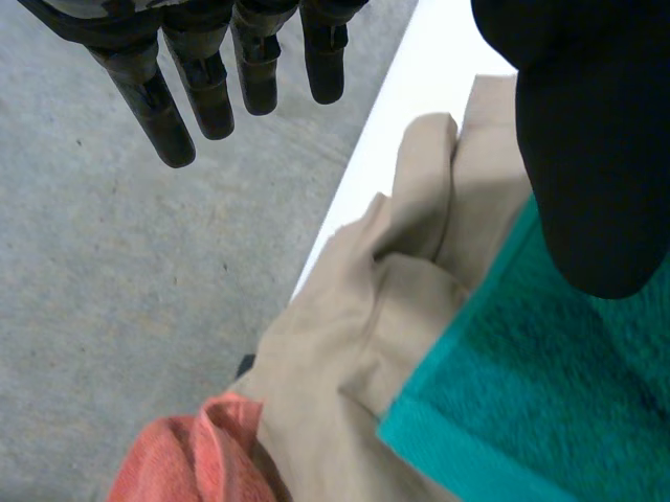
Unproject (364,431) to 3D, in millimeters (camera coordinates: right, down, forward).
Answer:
(12, 72, 167)

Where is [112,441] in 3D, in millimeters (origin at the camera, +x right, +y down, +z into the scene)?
(-287, 241, 523)

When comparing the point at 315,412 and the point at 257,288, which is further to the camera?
the point at 257,288

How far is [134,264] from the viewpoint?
0.517 metres

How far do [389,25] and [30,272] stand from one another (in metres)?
0.584

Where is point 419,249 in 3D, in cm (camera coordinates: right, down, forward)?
(4.3, -0.3, 21.4)

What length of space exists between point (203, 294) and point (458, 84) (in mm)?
396

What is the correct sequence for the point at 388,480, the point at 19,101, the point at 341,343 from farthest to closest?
the point at 19,101 → the point at 341,343 → the point at 388,480

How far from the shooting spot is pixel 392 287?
18.4 centimetres

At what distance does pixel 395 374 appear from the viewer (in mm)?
181

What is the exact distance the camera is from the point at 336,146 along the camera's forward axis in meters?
0.593

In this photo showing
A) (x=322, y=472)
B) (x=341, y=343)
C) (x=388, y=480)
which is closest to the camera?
(x=388, y=480)

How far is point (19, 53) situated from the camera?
0.465 metres

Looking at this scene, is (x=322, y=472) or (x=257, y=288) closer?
(x=322, y=472)

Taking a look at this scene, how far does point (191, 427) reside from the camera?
13.94 inches

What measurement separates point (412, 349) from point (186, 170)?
451 mm

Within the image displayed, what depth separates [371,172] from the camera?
48.4 centimetres

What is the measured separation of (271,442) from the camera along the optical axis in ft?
0.747

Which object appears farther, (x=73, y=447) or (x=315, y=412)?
(x=73, y=447)

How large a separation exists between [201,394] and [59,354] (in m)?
0.180

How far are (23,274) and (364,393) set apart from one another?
1.581 feet

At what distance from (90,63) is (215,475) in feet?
1.634

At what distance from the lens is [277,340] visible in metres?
0.338
